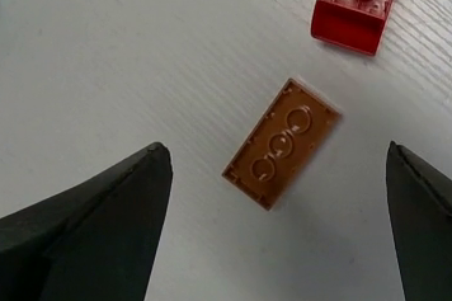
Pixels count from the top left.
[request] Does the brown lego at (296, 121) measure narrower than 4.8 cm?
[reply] yep
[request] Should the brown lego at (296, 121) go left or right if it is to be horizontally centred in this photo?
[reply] left
